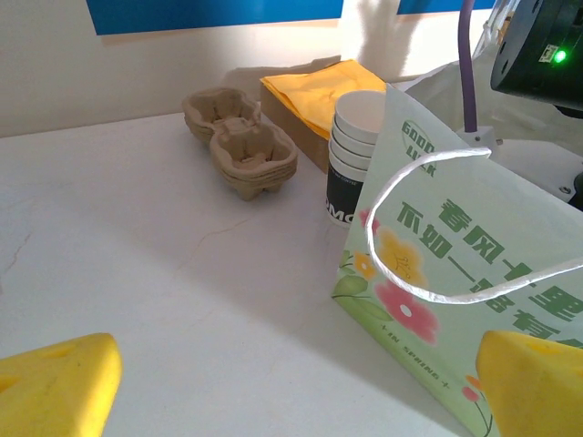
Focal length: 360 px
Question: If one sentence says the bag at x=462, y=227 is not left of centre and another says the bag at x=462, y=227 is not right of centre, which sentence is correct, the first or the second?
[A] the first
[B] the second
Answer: A

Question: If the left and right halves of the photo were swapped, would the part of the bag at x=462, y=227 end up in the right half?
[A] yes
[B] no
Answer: B

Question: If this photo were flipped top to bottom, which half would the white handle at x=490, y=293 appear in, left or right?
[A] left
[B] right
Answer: B

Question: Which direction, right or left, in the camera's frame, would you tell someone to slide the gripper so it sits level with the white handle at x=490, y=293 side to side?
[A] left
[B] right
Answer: B

